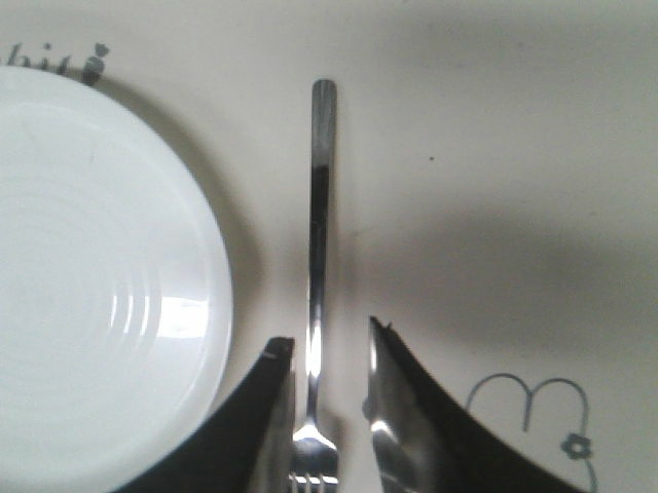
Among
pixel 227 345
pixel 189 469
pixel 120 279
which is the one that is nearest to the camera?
pixel 189 469

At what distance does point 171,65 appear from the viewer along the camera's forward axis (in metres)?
0.201

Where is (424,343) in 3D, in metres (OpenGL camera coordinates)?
(0.040, -0.044, -0.205)

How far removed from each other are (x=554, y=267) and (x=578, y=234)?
1.6 cm

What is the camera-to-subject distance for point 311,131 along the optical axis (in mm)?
202

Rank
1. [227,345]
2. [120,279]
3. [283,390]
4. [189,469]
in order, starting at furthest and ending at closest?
[120,279]
[227,345]
[283,390]
[189,469]

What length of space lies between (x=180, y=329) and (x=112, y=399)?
0.142 feet

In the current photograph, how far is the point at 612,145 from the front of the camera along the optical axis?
0.196 meters

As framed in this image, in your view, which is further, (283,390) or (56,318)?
(56,318)

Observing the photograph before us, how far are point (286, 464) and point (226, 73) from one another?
0.500ft

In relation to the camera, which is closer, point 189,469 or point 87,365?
point 189,469

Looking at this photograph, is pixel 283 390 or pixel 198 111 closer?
pixel 283 390

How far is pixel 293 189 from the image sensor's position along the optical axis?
0.667ft

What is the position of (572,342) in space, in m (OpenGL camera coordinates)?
(0.097, -0.043, -0.201)

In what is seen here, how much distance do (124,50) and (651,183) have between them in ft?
0.691

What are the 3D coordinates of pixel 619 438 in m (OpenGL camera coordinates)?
(0.116, -0.080, -0.202)

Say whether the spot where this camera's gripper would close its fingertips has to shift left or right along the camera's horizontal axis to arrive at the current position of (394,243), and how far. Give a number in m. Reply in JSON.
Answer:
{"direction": "right", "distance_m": 0.025}

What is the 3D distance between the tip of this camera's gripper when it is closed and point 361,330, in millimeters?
91

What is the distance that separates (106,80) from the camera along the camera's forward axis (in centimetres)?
20.3

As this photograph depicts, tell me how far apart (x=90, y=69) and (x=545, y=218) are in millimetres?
188

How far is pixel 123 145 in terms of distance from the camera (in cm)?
19.5

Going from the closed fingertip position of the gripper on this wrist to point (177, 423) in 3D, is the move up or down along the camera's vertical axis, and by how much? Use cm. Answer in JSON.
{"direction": "down", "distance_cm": 4.2}

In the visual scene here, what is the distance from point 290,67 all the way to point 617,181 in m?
0.134

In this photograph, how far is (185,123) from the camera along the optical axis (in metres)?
0.203

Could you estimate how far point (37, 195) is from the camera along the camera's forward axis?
21.0cm

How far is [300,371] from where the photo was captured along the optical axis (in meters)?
0.208

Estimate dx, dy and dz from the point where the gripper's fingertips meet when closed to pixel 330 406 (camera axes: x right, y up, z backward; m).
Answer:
(-0.001, -0.039, -0.093)
